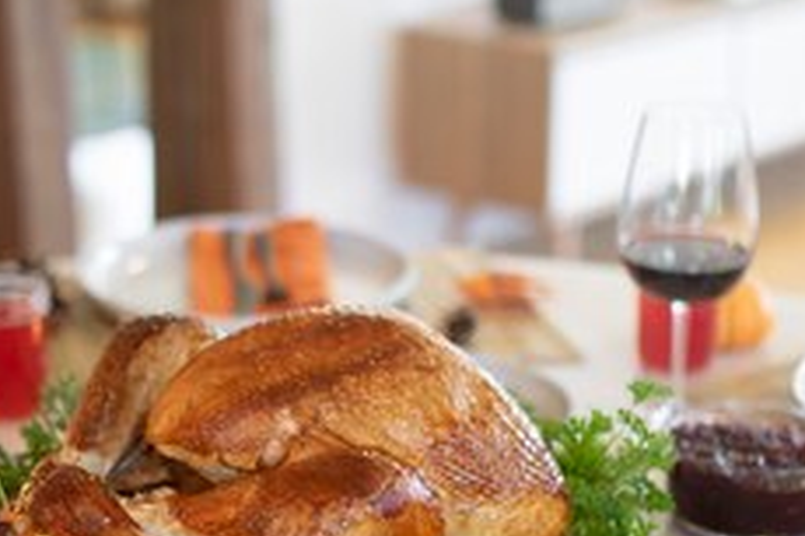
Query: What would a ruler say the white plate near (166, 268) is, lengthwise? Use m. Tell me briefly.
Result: I'd put the white plate near (166, 268) at 0.27 m.
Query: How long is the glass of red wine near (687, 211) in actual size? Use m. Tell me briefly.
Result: 0.21 m end to end.
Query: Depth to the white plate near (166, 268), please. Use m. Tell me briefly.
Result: The white plate near (166, 268) sits about 2.57 m away.
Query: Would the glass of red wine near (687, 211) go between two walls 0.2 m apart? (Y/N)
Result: Y
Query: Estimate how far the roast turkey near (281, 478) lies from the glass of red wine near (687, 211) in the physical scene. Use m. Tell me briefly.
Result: Best guess: 0.49 m.
